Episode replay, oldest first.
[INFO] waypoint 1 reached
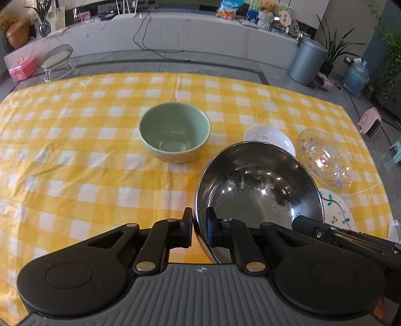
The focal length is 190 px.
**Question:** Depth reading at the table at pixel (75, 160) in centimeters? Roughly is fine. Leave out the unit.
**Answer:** 25

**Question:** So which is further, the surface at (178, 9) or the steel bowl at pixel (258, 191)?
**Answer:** surface at (178, 9)

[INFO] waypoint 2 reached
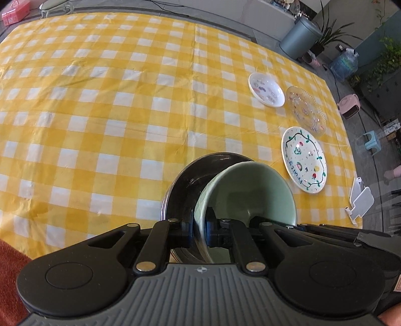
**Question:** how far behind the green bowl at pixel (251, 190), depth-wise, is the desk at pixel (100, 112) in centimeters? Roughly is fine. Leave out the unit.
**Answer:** 8

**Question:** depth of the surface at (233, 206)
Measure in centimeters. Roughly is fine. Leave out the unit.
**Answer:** 18

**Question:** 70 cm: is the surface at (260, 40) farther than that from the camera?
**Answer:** Yep.

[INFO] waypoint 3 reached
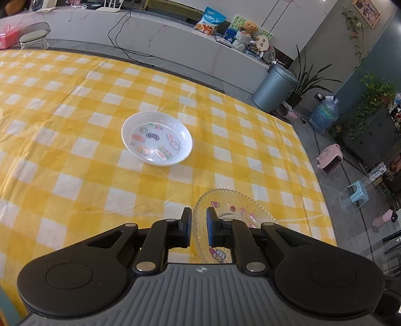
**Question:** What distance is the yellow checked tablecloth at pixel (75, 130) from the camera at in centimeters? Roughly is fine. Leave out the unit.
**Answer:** 20

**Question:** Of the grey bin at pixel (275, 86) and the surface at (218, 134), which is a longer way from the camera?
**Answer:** grey bin at pixel (275, 86)

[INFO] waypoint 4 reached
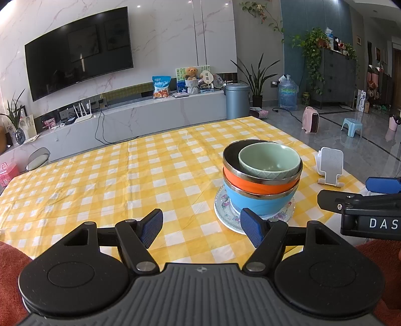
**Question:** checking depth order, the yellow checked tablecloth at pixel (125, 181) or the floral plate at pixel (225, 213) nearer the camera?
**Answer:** floral plate

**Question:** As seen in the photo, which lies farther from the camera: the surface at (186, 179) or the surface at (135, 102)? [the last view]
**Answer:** surface at (135, 102)

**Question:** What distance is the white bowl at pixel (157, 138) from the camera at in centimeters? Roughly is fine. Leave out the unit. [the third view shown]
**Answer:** 25

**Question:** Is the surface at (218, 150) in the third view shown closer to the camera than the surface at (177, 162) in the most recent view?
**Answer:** Yep.

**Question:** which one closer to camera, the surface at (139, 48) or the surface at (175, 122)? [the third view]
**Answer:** surface at (175, 122)

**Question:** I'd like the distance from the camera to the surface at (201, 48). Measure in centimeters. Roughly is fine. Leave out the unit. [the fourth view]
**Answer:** 175

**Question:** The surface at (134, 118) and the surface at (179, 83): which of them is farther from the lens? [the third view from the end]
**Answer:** surface at (179, 83)

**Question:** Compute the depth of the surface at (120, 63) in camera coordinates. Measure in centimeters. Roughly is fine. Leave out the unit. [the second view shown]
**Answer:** 29

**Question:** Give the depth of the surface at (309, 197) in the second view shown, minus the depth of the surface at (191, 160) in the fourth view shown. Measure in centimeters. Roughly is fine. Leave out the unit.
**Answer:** -17

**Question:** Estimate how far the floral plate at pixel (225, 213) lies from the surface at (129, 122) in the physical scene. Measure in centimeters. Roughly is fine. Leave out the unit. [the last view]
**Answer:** 164

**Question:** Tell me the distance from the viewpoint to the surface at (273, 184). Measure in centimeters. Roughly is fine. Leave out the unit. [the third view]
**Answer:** 30

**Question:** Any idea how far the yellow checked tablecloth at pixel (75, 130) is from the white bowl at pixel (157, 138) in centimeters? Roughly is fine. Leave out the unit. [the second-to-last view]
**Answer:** 12

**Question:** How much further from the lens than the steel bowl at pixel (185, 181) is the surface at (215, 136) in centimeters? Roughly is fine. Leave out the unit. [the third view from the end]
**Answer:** 14

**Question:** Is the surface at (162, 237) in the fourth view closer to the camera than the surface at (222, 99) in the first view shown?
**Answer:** Yep.

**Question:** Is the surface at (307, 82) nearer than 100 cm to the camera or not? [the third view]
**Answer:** Nope.

